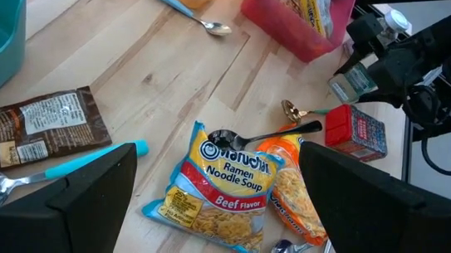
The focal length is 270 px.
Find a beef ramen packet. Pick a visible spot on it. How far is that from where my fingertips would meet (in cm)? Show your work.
Where the fingertips would meet: pixel (219, 153), depth: about 11.0 cm
Beef ramen packet: pixel (212, 204), depth: about 27.9 cm
Forward = object depth - fingertip depth = 27.9 - 11.0 = 16.9 cm
Right of the fingertips: about 0.8 cm
Down from the fingertips: about 8.3 cm
Distance = sqrt(forward^2 + right^2 + down^2) = sqrt(16.9^2 + 0.8^2 + 8.3^2) = 18.8 cm
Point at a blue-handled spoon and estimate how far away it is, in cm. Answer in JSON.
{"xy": [218, 29], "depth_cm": 43.9}
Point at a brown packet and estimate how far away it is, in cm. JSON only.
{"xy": [38, 128], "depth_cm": 27.4}
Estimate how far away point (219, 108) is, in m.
0.387
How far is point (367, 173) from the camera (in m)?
0.076
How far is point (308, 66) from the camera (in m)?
0.501
